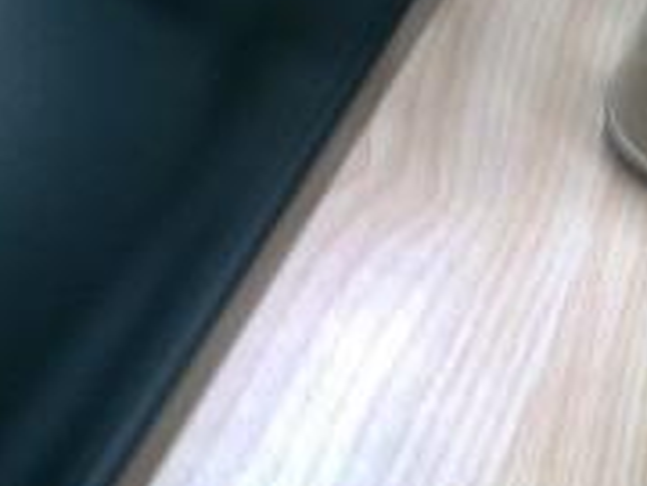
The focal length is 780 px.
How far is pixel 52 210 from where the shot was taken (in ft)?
0.721

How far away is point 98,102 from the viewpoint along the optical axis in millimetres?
248

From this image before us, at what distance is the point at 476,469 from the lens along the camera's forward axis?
0.610ft

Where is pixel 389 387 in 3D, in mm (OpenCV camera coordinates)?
(16, 36, 197)

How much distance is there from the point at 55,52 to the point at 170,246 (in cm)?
9.9

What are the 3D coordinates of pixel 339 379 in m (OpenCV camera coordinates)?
(0.004, 0.035, 0.198)

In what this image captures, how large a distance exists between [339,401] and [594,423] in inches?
2.42

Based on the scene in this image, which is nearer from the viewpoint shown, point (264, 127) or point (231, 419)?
point (231, 419)

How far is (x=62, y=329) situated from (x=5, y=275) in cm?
2.7

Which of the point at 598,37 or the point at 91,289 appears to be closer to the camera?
the point at 91,289

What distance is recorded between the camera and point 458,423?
0.631 feet

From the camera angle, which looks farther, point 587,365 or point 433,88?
point 433,88

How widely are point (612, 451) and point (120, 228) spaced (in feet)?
0.454

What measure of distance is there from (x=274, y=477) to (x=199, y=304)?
0.047 metres

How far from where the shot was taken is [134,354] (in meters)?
0.190

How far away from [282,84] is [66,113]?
70 millimetres

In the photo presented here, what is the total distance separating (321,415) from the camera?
0.193 meters

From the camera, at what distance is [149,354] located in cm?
19.0

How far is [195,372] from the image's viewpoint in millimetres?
197

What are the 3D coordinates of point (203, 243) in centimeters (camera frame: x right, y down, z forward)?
(-3.3, 0.0, 21.2)

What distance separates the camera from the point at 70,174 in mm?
229
